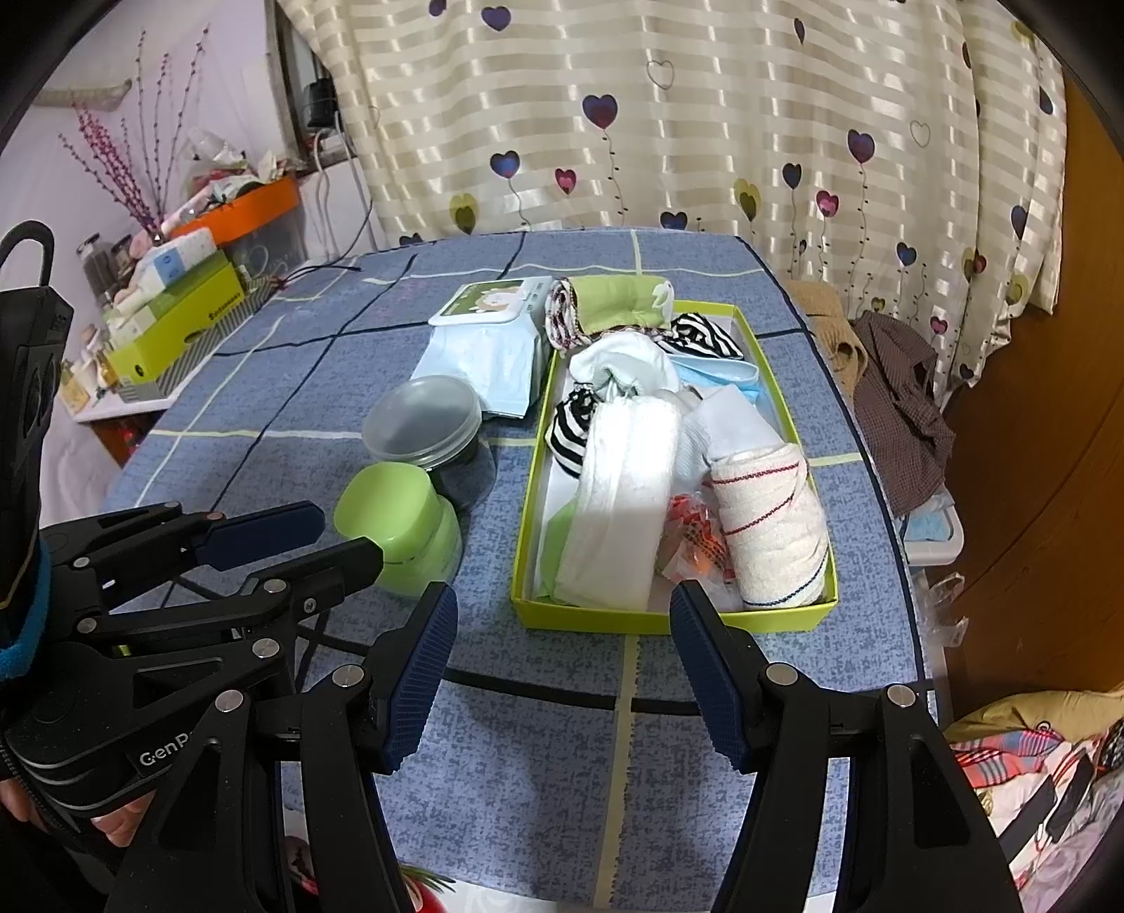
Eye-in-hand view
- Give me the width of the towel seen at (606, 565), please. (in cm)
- Around 4.3 cm
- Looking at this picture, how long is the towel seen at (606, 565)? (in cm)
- Around 10.1 cm
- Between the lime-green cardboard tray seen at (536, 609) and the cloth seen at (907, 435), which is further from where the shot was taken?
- The cloth
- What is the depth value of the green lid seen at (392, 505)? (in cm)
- Around 19.0 cm
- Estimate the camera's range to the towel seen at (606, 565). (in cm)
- Around 19.5 cm
